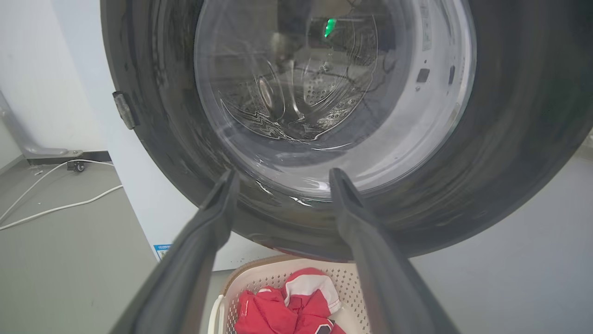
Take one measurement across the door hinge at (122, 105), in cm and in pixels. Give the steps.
Real span ≈ 4.7 cm
Edges: (117, 92), (133, 128)
Span in the image = √((133 - 117)² + (128 - 92)²) = 39 px
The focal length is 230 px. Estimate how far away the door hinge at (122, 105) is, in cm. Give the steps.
Depth = focal length · real span / span in the image = 230 · 4.7 / 39 = 27.7 cm
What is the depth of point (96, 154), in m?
0.928
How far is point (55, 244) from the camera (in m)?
0.613
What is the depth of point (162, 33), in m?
0.251
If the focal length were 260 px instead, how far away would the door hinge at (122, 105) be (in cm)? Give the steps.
Depth = focal length · real span / span in the image = 260 · 4.7 / 39 = 31.3 cm
